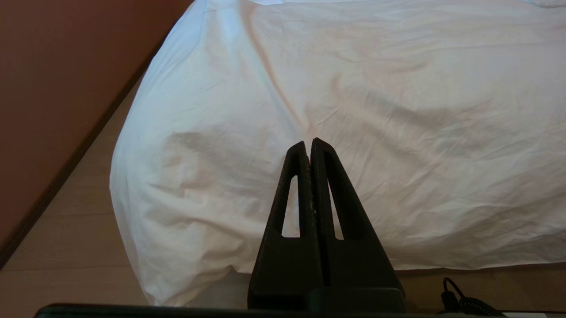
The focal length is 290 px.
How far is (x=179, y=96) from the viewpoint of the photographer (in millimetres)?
389

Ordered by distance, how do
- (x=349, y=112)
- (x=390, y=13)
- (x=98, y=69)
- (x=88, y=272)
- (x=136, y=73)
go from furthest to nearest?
(x=136, y=73), (x=98, y=69), (x=88, y=272), (x=390, y=13), (x=349, y=112)

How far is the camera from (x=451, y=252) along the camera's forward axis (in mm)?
382

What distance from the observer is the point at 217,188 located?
0.372 m

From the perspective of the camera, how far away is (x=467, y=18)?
465 mm

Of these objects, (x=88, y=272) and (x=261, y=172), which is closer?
(x=261, y=172)

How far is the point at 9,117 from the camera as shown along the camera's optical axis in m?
0.915

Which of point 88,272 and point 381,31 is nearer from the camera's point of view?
point 381,31

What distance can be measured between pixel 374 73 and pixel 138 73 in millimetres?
1648

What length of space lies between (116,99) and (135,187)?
1.299 m

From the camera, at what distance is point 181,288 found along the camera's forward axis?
0.351 metres

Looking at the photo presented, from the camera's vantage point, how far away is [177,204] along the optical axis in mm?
361

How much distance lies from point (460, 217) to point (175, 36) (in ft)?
1.676

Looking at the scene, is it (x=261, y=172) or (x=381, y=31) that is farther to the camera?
(x=381, y=31)

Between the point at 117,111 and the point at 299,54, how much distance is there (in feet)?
4.244

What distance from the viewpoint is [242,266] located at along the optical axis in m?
0.388

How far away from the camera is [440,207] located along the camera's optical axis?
13.78 inches

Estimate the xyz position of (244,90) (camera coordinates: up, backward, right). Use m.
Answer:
(0.093, -0.364, -0.053)

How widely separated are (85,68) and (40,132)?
0.378 metres

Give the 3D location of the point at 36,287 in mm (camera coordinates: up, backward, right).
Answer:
(-360, -829, -724)

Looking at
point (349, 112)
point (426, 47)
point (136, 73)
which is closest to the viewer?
point (349, 112)

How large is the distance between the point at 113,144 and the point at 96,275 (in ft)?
1.883

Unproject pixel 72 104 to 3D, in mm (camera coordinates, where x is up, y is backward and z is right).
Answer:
(246, -1170, -877)
